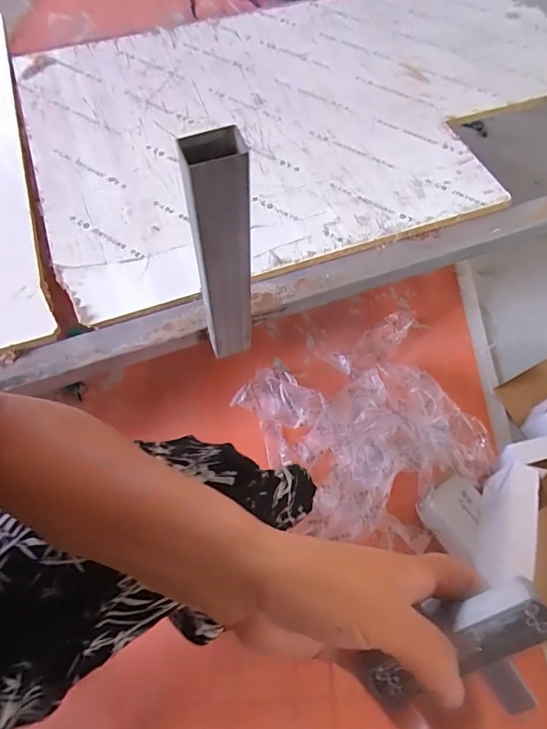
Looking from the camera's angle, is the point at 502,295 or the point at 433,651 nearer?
the point at 433,651

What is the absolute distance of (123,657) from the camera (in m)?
0.713

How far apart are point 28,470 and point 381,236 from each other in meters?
0.706

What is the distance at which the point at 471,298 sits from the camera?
1.027m

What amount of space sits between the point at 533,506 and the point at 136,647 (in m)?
0.646

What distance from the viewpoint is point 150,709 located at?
0.692 metres

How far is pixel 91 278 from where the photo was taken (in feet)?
2.550

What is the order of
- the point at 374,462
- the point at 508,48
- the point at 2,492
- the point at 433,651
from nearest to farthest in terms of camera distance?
1. the point at 433,651
2. the point at 2,492
3. the point at 374,462
4. the point at 508,48

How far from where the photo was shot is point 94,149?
92.8 centimetres

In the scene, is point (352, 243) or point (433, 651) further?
point (352, 243)

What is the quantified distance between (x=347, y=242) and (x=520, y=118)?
839mm

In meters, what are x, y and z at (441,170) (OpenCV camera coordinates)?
(0.328, -0.380, 0.914)

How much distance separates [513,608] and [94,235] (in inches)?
32.14

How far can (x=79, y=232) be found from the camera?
83.8cm

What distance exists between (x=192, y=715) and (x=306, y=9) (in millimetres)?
1525

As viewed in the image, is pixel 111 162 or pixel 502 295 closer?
pixel 111 162

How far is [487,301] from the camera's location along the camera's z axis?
103.1 centimetres

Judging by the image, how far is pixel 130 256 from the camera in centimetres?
80.5

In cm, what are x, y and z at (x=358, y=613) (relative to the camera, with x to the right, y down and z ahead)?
(3.7, 10.9, 20.4)

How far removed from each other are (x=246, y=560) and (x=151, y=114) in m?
1.054

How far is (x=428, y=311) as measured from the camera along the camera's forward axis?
3.510 ft

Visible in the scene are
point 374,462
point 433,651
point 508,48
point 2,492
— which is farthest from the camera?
point 508,48

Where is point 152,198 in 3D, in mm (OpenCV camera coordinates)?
(-226, -308, 867)
